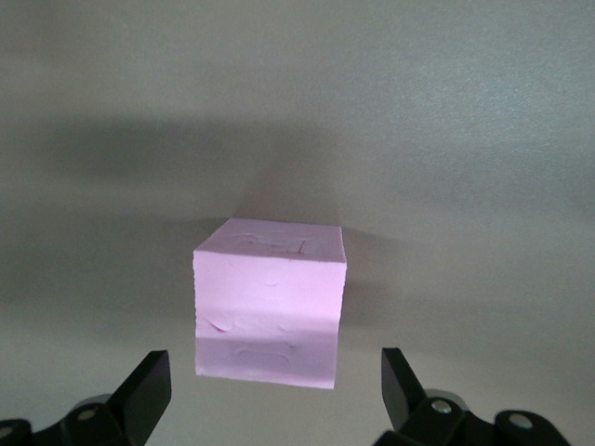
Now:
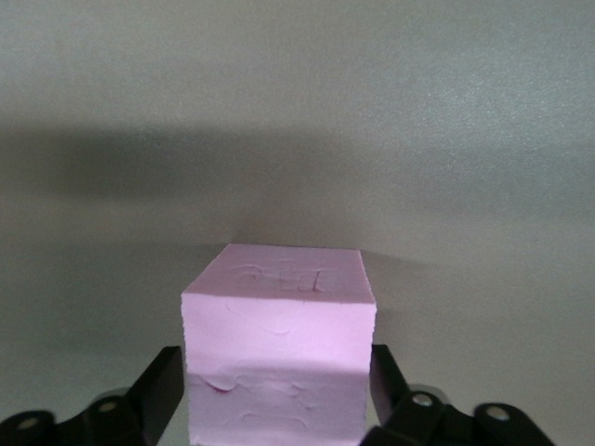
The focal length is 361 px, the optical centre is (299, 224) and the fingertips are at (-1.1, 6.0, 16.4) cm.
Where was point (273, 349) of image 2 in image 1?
[265, 297]
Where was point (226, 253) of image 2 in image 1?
[228, 224]
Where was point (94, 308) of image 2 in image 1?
[113, 271]
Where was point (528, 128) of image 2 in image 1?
[484, 128]
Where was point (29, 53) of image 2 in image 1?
[63, 50]
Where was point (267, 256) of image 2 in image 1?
[262, 228]
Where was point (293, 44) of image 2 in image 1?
[290, 50]
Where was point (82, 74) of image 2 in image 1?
[109, 69]
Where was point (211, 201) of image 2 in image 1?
[216, 181]
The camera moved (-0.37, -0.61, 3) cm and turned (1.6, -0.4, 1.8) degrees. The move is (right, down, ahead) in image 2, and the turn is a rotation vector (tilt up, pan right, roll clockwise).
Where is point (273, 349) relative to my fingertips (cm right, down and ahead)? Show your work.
Same point in image 1: (265, 297)
Lens distortion: small
Corrected for the turn = (265, 297) rotated by (-1.6, 0.4, -1.8) degrees = (270, 309)
Shift in y = 309 - 349 = -40 px
Pixels from centre = 309 - 224 = 85 px
Depth = (focal length × move down - pixels from centre × move ahead) / shift = (361 × (-0.61) - 85 × 3) / (-40) = (-220.21 - 255) / (-40) = -475.21 / (-40) = 11.9 cm
Right of the camera = (x - centre x) × depth / focal length = (273 - 299) × 11.9 / 361 = -0.9 cm
Down from the camera = (y - centre y) × depth / focal length = (349 - 224) × 11.9 / 361 = 4.1 cm
Offset = (right, down, depth) - fingertips = (-0.9, 4.1, 11.9) - (-1.1, 6.0, 16.4) = (0.2, -1.9, -4.5) cm
Between the fingers? no
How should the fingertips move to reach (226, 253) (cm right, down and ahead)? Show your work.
Same point in image 1: (228, 224)
Lens distortion: small
Corrected for the turn = (228, 224) rotated by (-1.6, 0.4, -1.8) degrees = (231, 236)
Shift in y = 236 - 253 = -17 px
Pixels from centre = 236 - 224 = 12 px
Depth = (focal length × move down - pixels from centre × move ahead) / shift = (361 × (-0.61) - 12 × 3) / (-17) = (-220.21 - 36) / (-17) = -256.21 / (-17) = 15.1 cm
Right of the camera = (x - centre x) × depth / focal length = (226 - 299) × 15.1 / 361 = -3.1 cm
Down from the camera = (y - centre y) × depth / focal length = (253 - 224) × 15.1 / 361 = 1.2 cm
Offset = (right, down, depth) - fingertips = (-3.1, 1.2, 15.1) - (-1.1, 6.0, 16.4) = (-2.0, -4.8, -1.3) cm
Between the fingers? no
